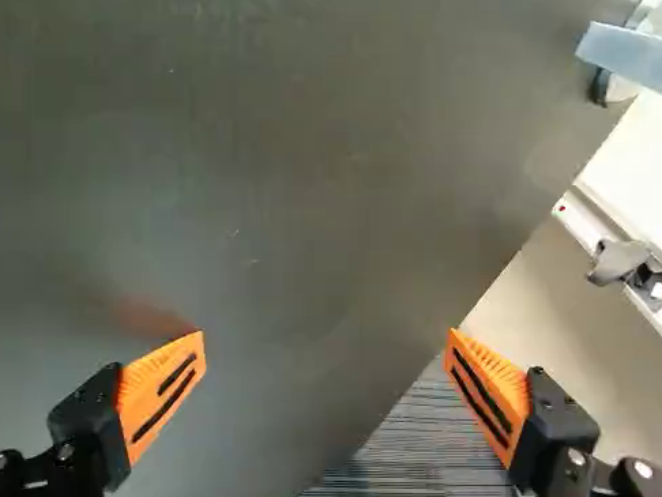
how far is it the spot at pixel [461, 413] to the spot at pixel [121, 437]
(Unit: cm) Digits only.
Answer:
116.8
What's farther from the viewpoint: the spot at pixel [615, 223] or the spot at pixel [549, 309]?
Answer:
spot at pixel [549, 309]
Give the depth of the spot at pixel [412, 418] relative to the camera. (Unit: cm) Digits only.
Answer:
100.8
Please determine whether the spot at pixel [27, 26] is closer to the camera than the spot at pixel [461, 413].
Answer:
Yes
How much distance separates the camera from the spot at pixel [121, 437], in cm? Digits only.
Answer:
11.1
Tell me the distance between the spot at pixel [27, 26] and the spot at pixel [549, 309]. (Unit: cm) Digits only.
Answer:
112.7
